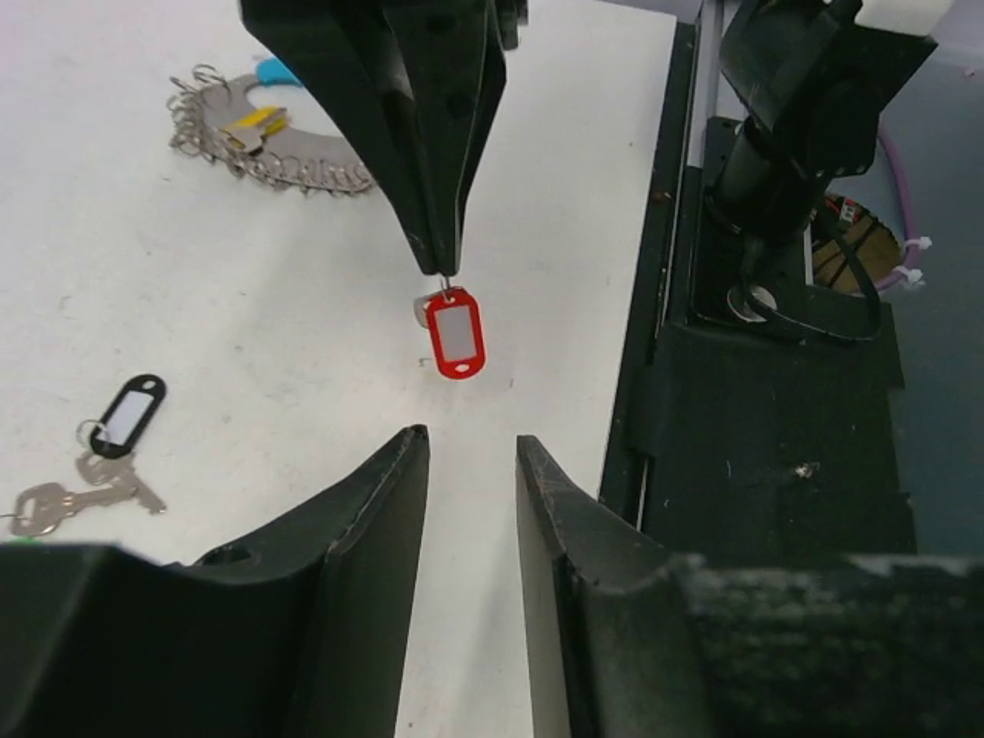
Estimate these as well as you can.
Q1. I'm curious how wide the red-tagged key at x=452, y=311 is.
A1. 2.1 cm

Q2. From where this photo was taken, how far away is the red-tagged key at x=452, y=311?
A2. 24.6 cm

